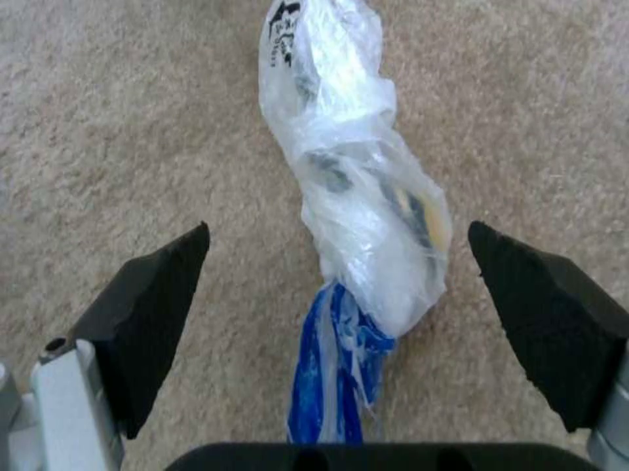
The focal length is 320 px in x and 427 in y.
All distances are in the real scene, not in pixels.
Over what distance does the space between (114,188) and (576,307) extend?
0.678 ft

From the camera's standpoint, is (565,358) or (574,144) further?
(574,144)

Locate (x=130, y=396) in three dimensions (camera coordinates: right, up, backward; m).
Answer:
(-0.041, -0.026, -0.070)

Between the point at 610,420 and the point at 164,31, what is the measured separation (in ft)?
0.913

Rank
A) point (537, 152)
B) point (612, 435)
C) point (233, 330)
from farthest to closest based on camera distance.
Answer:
point (537, 152) → point (233, 330) → point (612, 435)

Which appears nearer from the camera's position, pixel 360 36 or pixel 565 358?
pixel 565 358

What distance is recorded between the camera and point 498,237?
106mm

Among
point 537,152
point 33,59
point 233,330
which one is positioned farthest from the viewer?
point 33,59

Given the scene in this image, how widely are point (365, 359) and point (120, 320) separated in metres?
0.084

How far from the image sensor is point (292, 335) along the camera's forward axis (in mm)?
145

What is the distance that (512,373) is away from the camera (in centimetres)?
13.7

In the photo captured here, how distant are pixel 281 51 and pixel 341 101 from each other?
36 mm

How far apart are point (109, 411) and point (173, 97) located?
172 millimetres

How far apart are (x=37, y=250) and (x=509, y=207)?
24.9 cm

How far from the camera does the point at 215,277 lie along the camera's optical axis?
0.157 m

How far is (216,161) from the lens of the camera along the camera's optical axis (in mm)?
181

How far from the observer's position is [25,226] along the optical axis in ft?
0.568

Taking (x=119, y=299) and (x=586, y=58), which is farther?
(x=586, y=58)

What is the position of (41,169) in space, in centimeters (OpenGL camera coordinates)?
(-16.4, 3.1, -19.0)

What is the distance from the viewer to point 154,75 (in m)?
0.213

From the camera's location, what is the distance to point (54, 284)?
0.159 meters

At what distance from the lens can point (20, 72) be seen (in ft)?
0.744

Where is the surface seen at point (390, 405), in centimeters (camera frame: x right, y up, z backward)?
(3.2, -5.4, -13.5)
